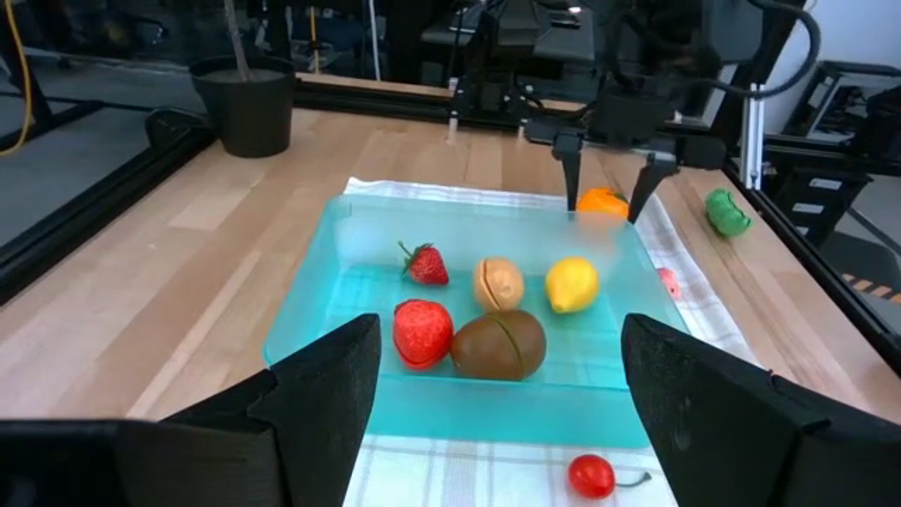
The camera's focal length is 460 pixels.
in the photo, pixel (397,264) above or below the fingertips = above
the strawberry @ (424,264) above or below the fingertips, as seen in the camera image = above
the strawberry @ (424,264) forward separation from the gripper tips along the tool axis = 27 cm
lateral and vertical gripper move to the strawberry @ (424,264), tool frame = left: 4 cm, then down: 8 cm
